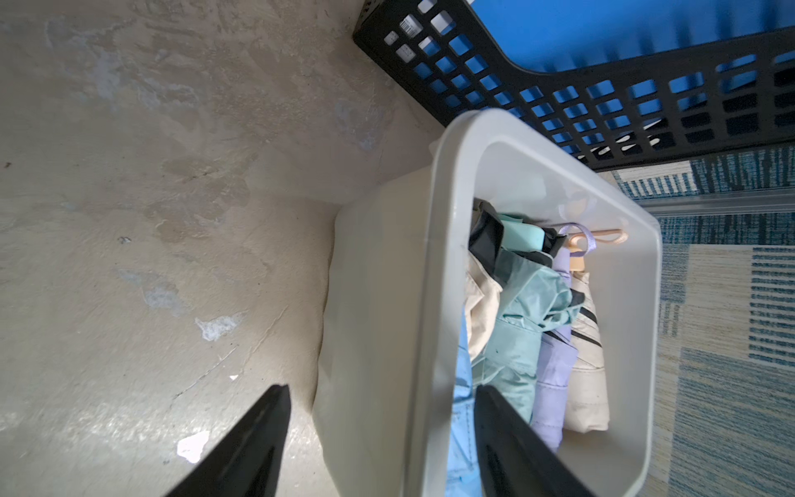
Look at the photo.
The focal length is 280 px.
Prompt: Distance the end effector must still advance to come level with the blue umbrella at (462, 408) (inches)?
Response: 1.0 in

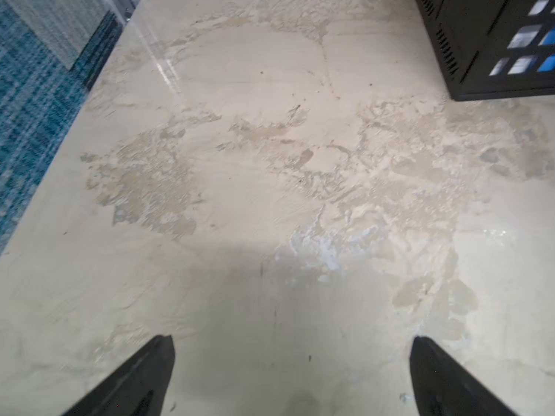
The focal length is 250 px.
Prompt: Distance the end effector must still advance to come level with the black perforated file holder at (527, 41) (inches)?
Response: 5.5 in

